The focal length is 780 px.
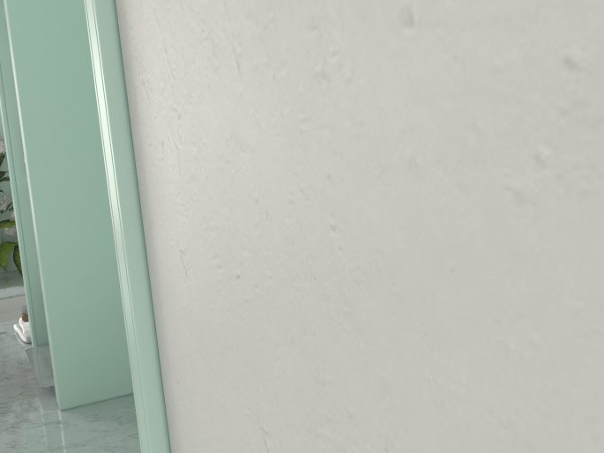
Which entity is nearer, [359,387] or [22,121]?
[359,387]

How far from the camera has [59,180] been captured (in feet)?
4.92

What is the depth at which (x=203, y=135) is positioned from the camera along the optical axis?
543 millimetres

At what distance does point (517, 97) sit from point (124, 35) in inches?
20.8

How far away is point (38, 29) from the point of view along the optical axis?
1457 mm

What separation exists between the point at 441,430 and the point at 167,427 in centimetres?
51

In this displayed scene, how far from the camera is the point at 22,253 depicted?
1908 mm

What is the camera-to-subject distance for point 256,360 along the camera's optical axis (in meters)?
0.51

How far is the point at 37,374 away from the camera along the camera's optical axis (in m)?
1.71

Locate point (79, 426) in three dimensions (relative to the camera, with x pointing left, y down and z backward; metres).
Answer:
(0.41, 0.37, -1.45)

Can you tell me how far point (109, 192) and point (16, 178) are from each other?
1.22 m

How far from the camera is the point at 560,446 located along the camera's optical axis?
26 centimetres

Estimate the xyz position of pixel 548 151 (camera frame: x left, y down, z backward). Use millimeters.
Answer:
(-75, -23, -243)

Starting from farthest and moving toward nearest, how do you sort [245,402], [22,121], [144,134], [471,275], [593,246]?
1. [22,121]
2. [144,134]
3. [245,402]
4. [471,275]
5. [593,246]

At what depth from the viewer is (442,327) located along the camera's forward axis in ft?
1.02

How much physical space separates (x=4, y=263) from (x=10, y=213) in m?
0.22

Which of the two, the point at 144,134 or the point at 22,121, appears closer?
the point at 144,134

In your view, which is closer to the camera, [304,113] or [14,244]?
[304,113]

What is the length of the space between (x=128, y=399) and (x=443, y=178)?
4.54 feet

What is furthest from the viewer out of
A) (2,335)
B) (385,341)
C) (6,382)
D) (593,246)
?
(2,335)

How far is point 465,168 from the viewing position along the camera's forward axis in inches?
11.1

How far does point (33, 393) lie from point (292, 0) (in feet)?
4.84

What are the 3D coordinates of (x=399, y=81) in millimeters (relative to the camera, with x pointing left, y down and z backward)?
(-39, -58, -309)
